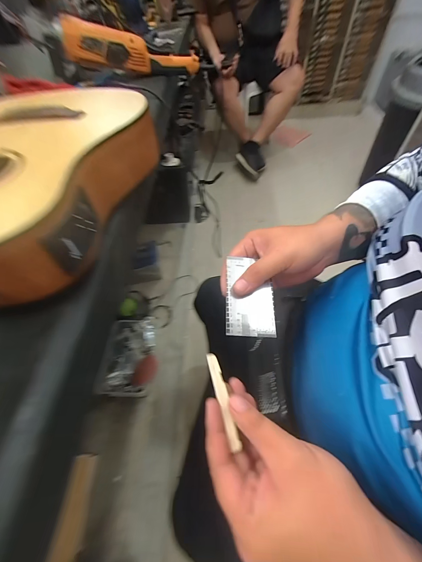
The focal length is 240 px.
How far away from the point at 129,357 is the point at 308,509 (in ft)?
2.775

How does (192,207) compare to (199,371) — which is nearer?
(199,371)

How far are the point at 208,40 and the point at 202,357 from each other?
191.3 cm

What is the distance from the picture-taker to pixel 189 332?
3.452ft

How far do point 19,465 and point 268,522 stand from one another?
0.182 m

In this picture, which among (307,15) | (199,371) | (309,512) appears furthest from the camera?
(307,15)

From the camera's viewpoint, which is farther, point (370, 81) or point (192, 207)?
point (370, 81)

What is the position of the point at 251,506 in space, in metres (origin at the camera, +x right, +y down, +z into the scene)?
(0.025, 0.141, 0.147)

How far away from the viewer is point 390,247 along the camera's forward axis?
0.217 m

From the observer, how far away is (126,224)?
56.19 inches

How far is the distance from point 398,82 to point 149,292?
1543 millimetres

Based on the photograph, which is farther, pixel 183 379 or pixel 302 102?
pixel 302 102

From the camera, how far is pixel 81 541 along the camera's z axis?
2.212 feet

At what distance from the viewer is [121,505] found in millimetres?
723

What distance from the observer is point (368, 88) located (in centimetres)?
203.0

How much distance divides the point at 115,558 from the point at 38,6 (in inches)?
55.32

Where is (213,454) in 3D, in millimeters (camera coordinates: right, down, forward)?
(2, 126, 171)

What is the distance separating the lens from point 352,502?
141 millimetres

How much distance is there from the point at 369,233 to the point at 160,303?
943mm

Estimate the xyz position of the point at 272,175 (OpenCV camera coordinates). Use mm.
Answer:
(458, -783, 1742)

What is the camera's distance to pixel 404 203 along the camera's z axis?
29.1 centimetres

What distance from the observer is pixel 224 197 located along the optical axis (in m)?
1.669

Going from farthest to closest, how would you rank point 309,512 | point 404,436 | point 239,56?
point 239,56
point 404,436
point 309,512
